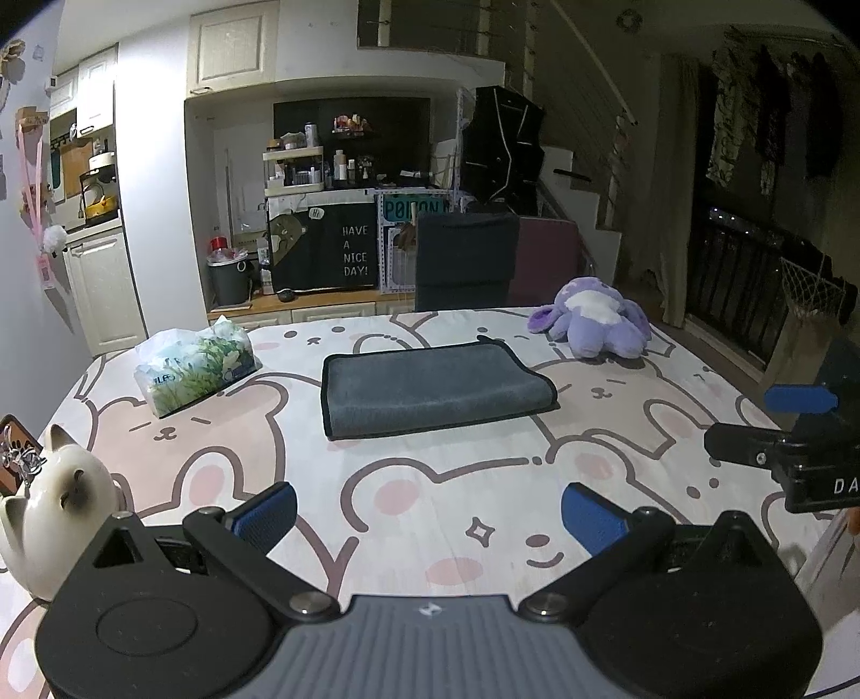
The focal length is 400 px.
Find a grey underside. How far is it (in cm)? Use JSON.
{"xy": [440, 386], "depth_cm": 54.1}
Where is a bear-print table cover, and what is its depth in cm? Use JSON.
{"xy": [458, 511], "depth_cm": 38.1}
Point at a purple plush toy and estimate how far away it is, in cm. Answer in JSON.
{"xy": [589, 314], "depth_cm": 65.3}
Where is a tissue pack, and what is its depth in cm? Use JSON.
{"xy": [183, 367], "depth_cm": 47.8}
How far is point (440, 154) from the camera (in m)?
2.060
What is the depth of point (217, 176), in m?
1.948
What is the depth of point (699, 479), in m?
0.408
